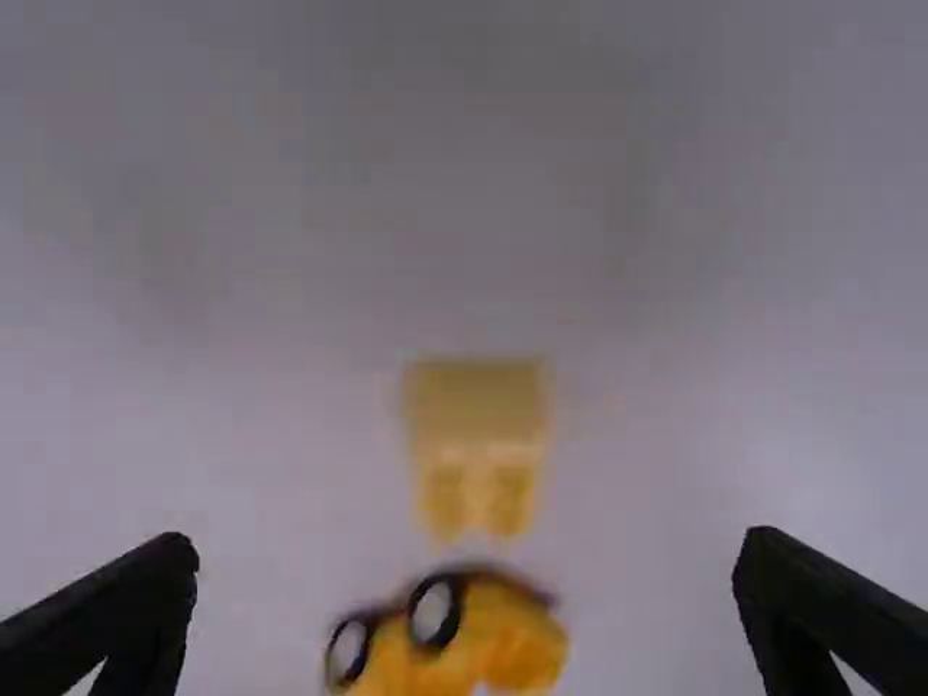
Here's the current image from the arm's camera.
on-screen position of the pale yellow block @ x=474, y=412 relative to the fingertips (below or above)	above
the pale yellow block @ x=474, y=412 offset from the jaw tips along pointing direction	2 inches
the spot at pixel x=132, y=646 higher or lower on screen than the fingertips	lower
